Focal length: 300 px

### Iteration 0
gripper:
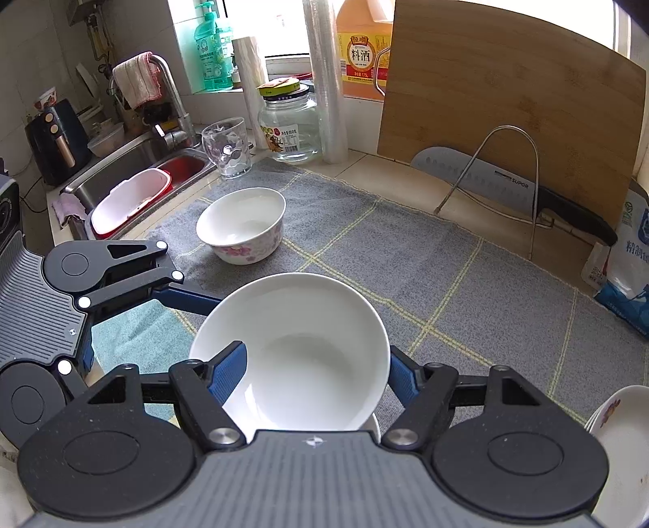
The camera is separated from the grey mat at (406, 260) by 33.3 centimeters.

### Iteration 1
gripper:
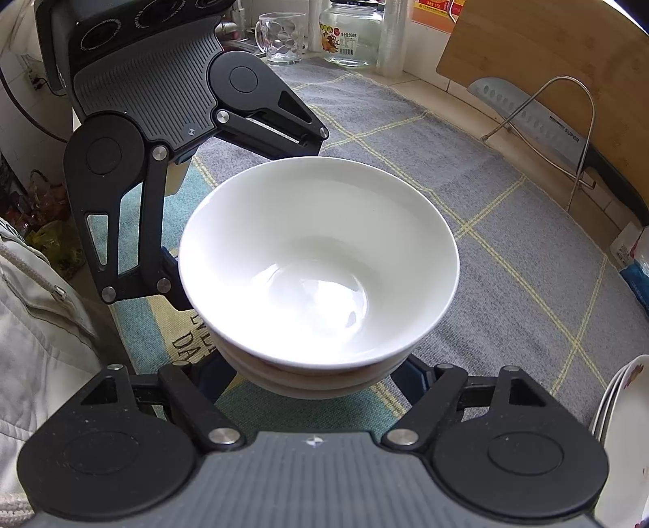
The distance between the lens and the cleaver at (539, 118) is 24.9 centimeters.
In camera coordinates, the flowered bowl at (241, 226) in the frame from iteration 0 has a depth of 39.0 centimeters.
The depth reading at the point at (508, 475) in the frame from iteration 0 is 3.9 centimeters.
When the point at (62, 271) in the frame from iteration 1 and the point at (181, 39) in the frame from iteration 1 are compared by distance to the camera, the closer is the point at (181, 39) in the frame from iteration 1.
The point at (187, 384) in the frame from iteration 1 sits 7.8 centimeters from the camera.
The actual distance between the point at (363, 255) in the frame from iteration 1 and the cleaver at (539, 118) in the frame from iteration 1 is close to 32.3 centimeters.
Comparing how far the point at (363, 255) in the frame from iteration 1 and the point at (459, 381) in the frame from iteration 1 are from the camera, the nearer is the point at (459, 381) in the frame from iteration 1.
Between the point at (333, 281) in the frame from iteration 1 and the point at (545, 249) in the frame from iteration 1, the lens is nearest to the point at (333, 281) in the frame from iteration 1.
